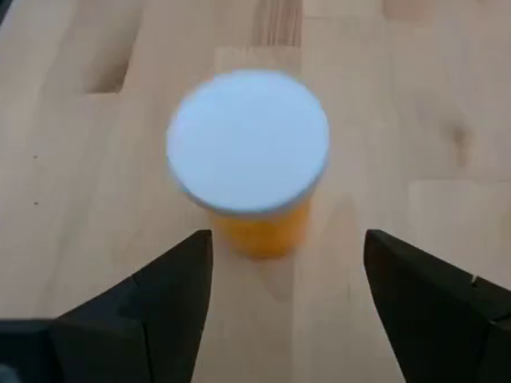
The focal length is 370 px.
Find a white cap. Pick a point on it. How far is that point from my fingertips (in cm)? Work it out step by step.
Where the fingertips would meet: at (288, 243), depth ≈ 10.9 cm
White cap: at (248, 128), depth ≈ 9.8 cm
Ahead = object depth - fingertip depth = 9.8 - 10.9 = -1.1 cm
Right of the fingertips ≈ -1.1 cm
Down from the fingertips ≈ -3.2 cm
Total distance = sqrt(ahead^2 + right^2 + down^2) = sqrt((-1.1)^2 + (-1.1)^2 + (-3.2)^2) = 3.6 cm
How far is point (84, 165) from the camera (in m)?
0.177
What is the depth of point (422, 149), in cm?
16.1
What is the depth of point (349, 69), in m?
0.185
